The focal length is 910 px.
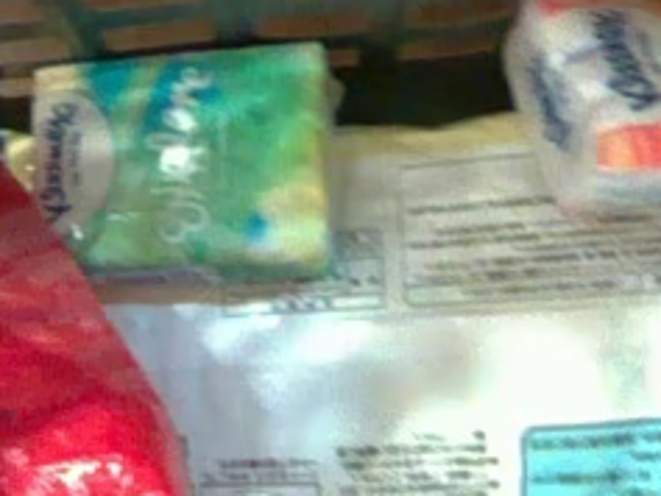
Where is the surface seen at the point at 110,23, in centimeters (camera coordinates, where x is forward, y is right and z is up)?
(20.6, -5.1, 5.1)

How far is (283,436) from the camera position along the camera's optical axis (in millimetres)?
225

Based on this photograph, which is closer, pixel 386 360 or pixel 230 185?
pixel 230 185

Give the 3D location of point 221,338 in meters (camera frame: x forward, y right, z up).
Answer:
(0.229, -0.028, -0.023)

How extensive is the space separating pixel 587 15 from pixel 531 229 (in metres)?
0.052

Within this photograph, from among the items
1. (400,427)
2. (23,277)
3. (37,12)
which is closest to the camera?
(23,277)

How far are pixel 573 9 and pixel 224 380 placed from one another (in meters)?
0.120

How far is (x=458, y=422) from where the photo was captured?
0.738ft

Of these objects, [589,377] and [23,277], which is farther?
[589,377]

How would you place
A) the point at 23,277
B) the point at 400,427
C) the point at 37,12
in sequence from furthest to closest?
1. the point at 400,427
2. the point at 37,12
3. the point at 23,277

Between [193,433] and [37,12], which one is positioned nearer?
[37,12]

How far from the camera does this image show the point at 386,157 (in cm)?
23.5

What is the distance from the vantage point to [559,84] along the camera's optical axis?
8.21 inches

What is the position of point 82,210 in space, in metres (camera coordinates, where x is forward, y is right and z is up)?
(0.205, -0.057, 0.009)

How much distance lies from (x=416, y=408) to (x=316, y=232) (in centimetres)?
5.4

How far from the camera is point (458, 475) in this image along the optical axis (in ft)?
0.736

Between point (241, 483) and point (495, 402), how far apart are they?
0.216 feet

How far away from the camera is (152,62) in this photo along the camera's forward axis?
8.50 inches

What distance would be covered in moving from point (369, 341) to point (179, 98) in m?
0.075

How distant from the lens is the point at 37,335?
171 millimetres

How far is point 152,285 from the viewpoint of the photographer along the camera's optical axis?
0.222m

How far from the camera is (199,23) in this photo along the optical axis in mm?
211

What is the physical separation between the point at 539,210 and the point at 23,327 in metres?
0.129
